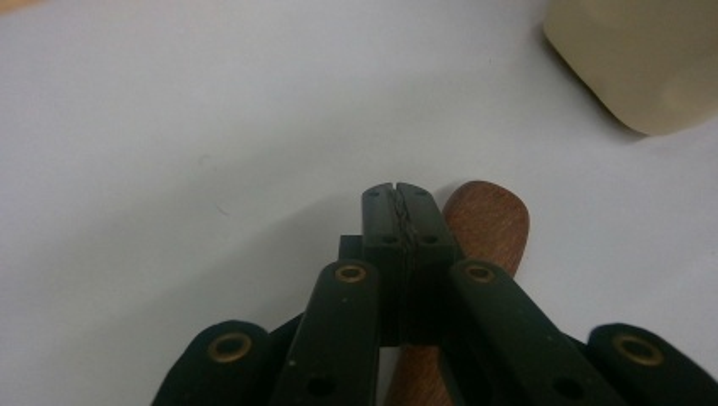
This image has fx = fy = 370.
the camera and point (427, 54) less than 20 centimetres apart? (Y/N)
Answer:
Y
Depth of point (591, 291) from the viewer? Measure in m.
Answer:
0.134
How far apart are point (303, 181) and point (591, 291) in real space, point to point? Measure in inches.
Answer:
4.5
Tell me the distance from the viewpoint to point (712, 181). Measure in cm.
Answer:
15.1
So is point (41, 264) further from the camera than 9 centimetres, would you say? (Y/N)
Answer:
Y
